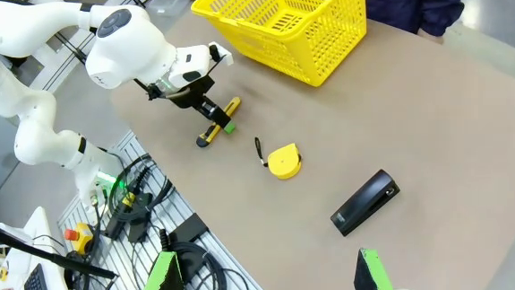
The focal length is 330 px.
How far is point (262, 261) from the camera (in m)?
0.540
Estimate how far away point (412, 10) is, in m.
0.715
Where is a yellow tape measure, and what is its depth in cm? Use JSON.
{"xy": [286, 161], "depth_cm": 59.1}
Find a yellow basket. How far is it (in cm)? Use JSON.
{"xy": [286, 0], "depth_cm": 81.4}
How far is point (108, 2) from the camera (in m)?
3.550
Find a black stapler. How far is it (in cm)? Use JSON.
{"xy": [364, 202], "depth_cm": 46.9}
